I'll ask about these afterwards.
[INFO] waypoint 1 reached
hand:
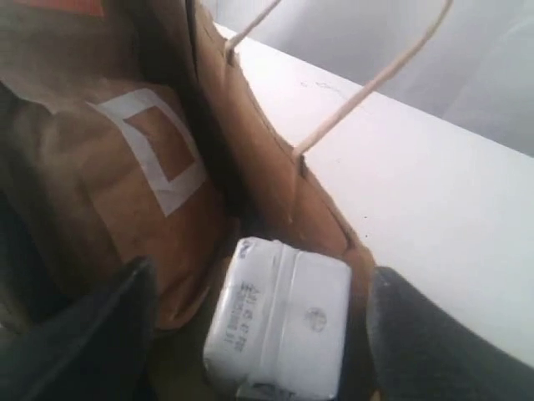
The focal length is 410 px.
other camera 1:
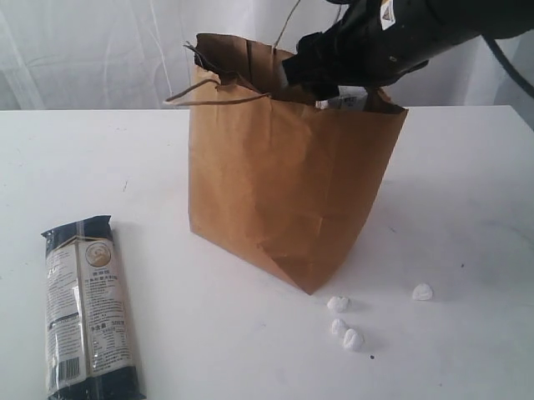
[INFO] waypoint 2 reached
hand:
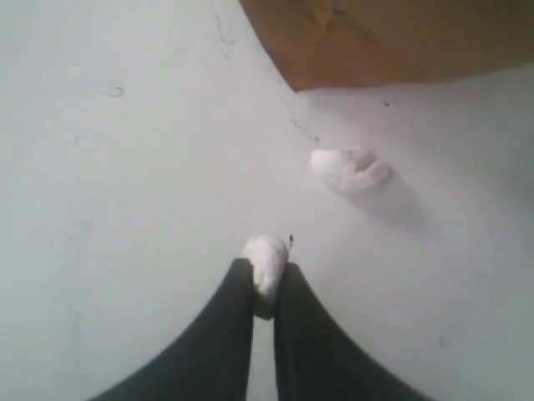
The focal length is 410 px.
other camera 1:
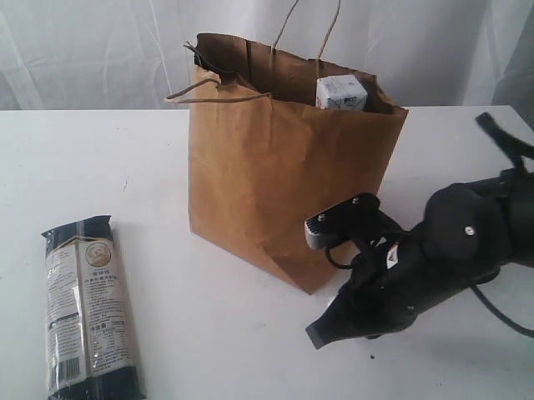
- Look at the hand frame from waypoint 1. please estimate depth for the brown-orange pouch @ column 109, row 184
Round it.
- ~18 cm
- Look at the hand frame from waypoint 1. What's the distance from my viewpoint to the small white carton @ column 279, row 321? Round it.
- ~14 cm
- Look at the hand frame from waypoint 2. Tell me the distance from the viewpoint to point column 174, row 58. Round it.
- ~17 cm
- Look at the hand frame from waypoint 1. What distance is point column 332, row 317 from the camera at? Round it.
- ~14 cm
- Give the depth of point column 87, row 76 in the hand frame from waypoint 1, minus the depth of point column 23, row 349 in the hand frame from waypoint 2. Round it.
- 4 cm
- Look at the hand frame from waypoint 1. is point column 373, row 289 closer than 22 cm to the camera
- Yes
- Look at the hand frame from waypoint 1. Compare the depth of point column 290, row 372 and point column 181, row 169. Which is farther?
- Point column 181, row 169
